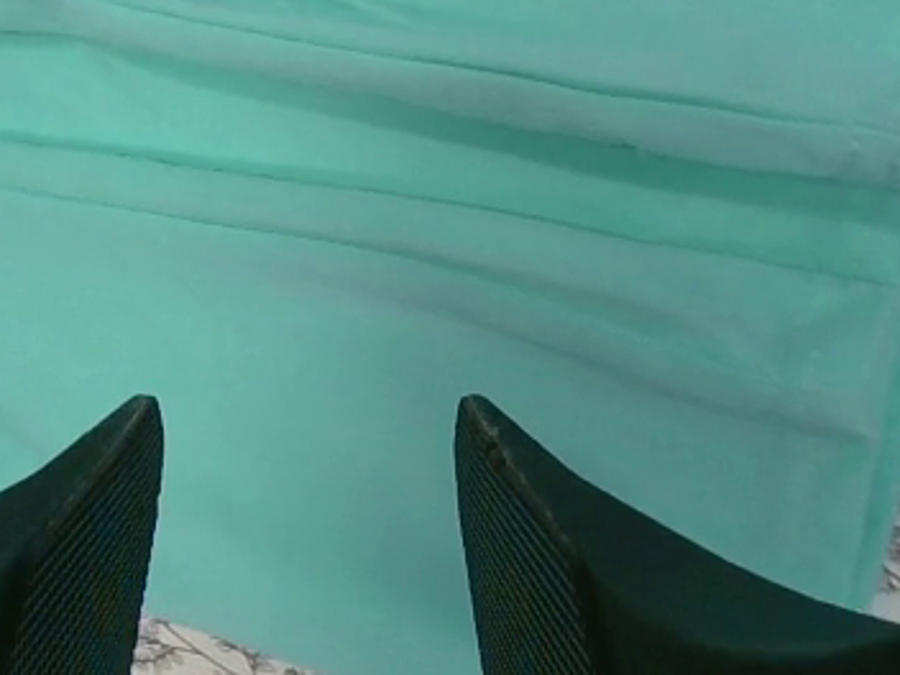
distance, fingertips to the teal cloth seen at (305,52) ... 4.0in
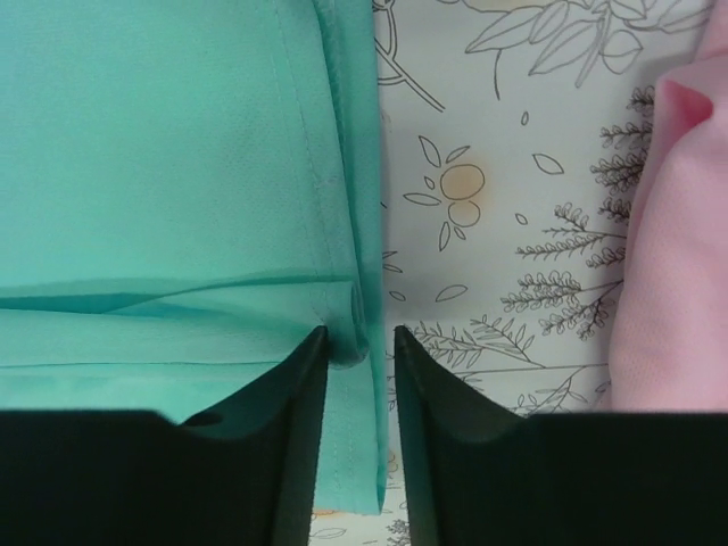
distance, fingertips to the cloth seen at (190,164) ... 3.0in
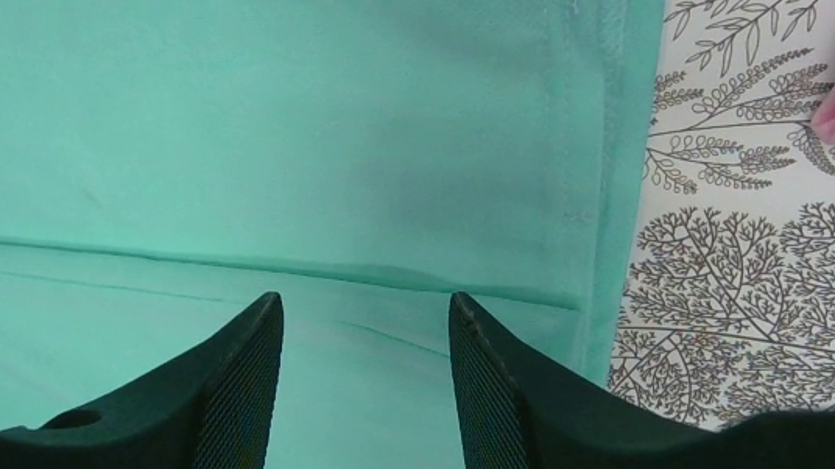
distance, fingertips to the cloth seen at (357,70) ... 2.9in
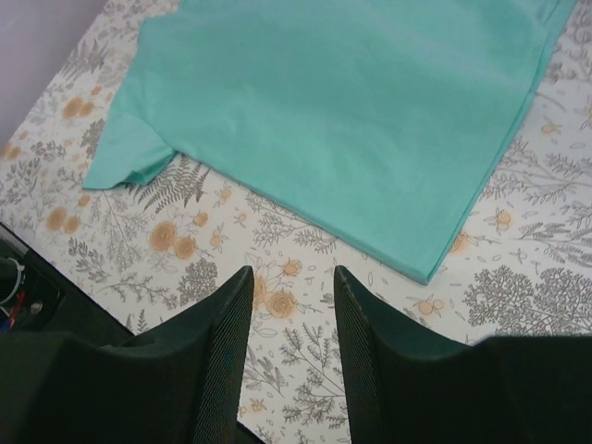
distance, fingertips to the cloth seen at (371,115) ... 12.2in
